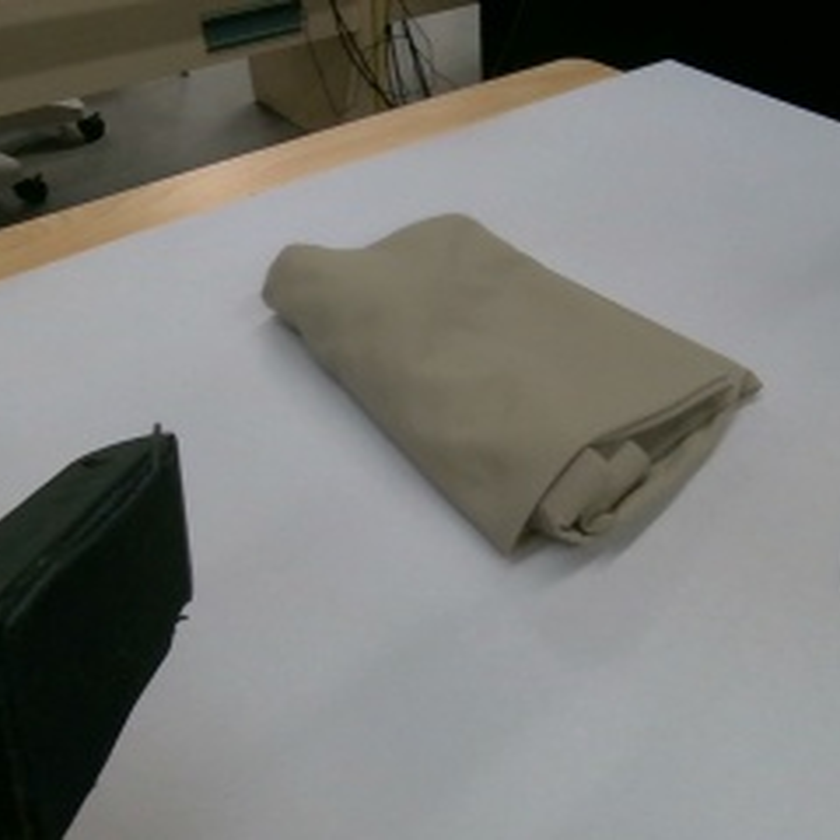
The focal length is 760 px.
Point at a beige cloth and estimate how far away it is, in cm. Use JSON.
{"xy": [554, 407], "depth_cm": 28.1}
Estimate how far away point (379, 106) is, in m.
1.665
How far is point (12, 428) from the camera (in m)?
0.319
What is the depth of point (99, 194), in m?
1.687
